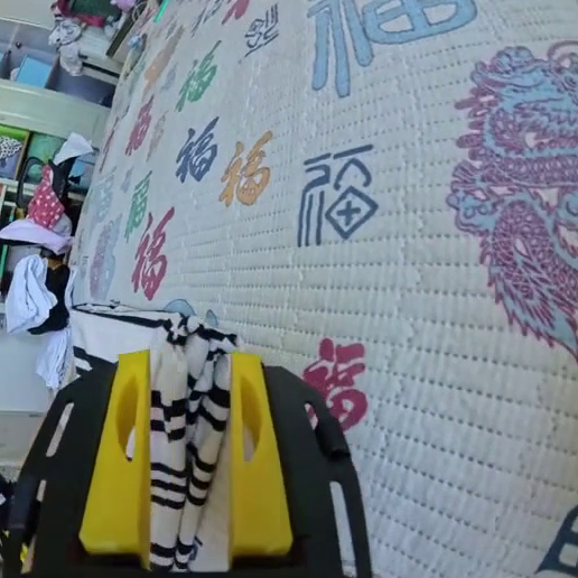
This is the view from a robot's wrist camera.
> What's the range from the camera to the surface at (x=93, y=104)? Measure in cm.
roughly 232.3 cm
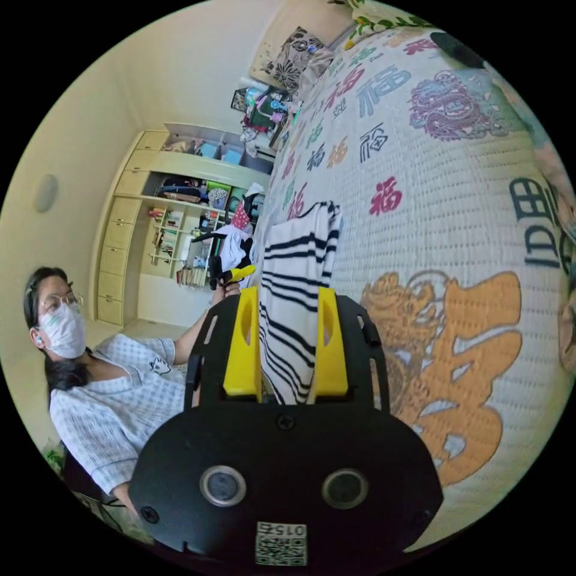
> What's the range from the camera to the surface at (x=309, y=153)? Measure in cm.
roughly 41.8 cm
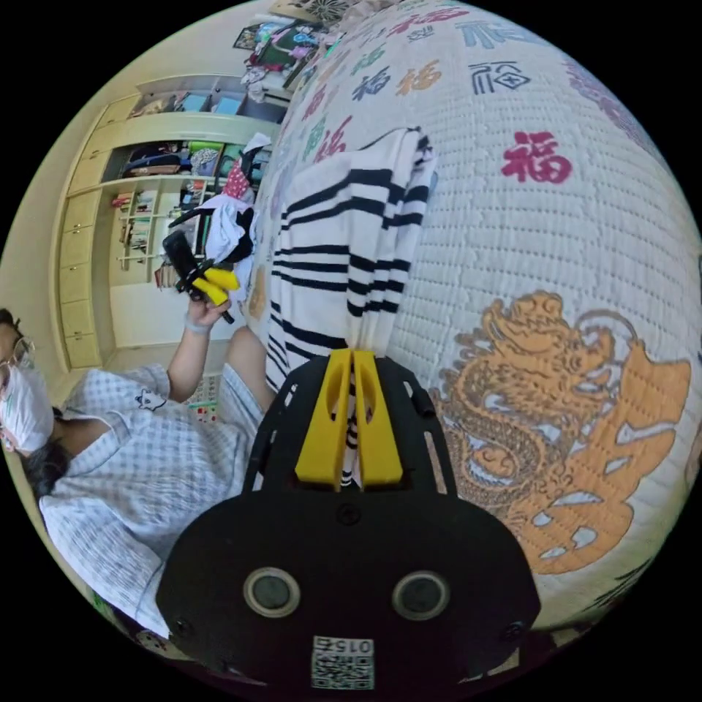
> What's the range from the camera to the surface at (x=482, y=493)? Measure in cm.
roughly 11.5 cm
